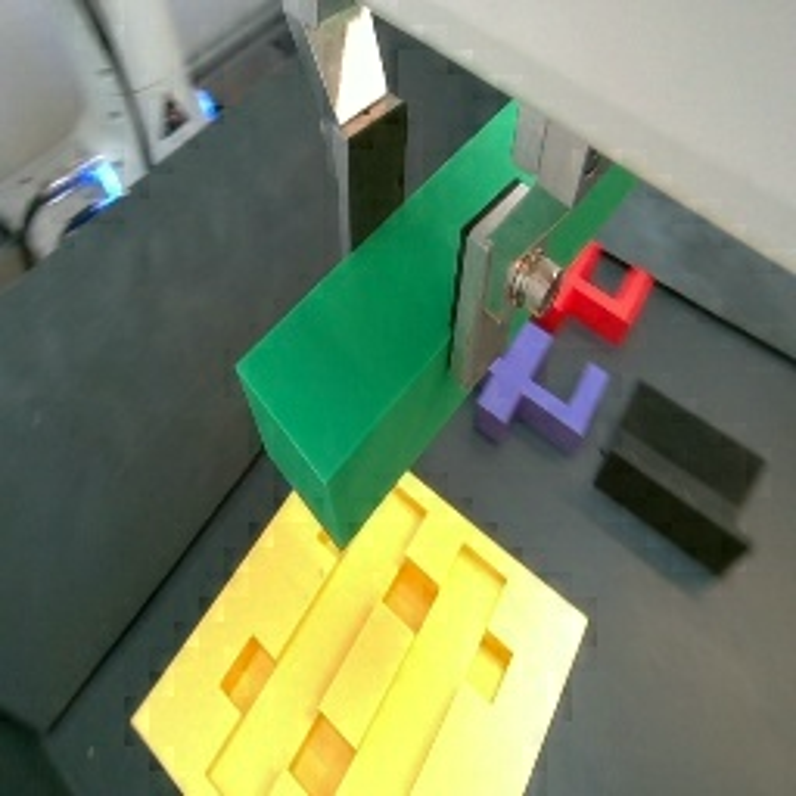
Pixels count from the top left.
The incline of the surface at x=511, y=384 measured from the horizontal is 1 degree.
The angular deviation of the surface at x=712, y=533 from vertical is 4 degrees.
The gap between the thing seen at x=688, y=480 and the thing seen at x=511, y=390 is 0.025 m.
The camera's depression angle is 54 degrees.
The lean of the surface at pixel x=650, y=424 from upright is 39 degrees.
